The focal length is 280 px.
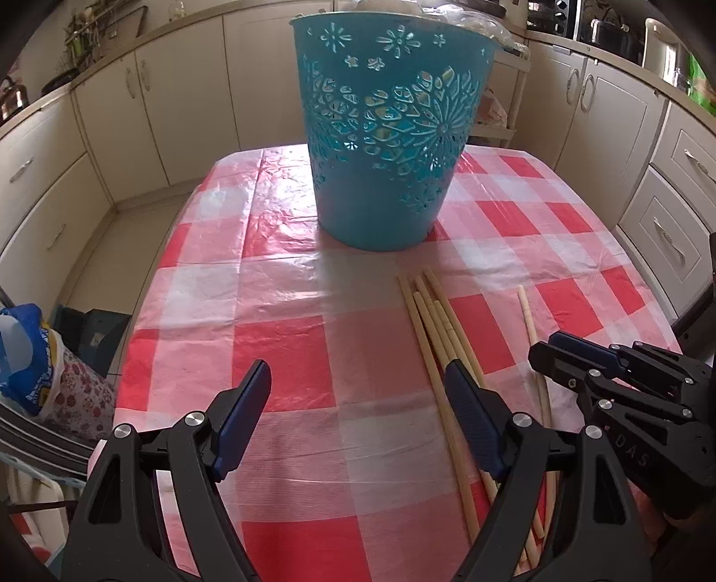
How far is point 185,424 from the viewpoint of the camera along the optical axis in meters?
0.067

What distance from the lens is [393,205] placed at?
166mm

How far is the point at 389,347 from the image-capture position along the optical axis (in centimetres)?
15.3

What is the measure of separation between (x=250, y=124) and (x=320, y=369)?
1033 mm

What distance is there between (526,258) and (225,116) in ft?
3.465

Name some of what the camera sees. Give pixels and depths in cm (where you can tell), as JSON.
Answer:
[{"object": "teal cut-out basket", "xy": [385, 134], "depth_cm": 12.5}, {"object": "blue bag", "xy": [27, 358]}]

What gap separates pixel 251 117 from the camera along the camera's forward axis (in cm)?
81.7

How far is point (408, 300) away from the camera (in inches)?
6.81

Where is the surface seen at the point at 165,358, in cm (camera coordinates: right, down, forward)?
(-11.6, 4.1, 13.6)

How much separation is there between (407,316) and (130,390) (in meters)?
0.182

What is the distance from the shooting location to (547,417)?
0.400 feet

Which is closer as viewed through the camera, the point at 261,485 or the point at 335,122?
the point at 261,485

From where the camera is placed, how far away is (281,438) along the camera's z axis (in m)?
0.117

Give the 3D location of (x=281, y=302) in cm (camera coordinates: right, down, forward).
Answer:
(-4.7, 0.7, 16.8)

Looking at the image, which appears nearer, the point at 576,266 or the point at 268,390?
the point at 268,390

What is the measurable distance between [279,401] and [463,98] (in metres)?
0.185

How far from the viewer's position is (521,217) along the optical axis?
0.241 meters

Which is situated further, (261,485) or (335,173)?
(335,173)
